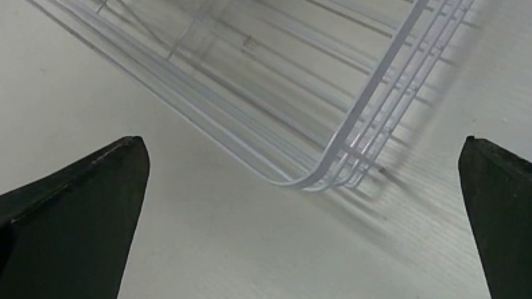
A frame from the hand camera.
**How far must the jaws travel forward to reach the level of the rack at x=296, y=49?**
196 mm

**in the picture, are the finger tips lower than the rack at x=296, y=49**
yes

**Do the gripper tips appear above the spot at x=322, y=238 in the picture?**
yes

